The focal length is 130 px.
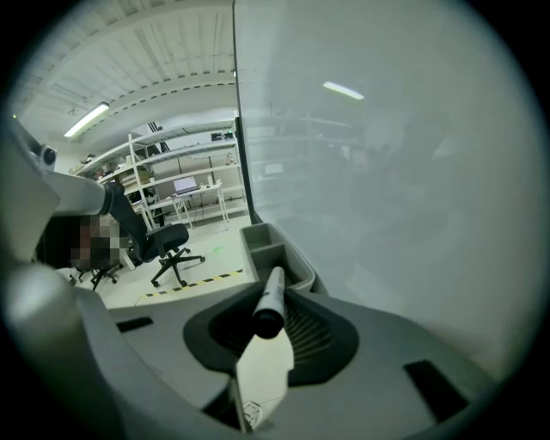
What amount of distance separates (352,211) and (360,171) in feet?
0.088

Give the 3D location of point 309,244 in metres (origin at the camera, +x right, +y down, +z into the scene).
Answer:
(0.041, 0.030, 0.146)

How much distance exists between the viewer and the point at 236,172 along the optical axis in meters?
3.146

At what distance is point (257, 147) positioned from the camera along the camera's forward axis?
0.816ft

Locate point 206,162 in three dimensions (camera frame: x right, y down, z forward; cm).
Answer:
(-200.0, -163.8, 339.4)

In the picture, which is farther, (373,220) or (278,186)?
(278,186)

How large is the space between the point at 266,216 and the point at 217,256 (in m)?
1.579

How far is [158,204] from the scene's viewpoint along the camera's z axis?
2055 millimetres

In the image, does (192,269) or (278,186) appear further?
(192,269)

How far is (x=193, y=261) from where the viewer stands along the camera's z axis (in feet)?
4.980

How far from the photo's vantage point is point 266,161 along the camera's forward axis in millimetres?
215

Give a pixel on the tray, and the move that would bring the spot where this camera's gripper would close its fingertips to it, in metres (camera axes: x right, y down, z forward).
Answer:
(255, 234), offset (-0.032, -0.021, 0.154)

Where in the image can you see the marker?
(270, 299)

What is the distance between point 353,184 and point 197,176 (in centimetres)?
359.4

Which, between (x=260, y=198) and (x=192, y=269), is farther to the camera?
(x=192, y=269)

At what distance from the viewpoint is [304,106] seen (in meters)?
0.090

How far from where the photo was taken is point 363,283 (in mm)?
79

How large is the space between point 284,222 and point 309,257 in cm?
7.5

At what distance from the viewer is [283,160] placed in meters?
0.157
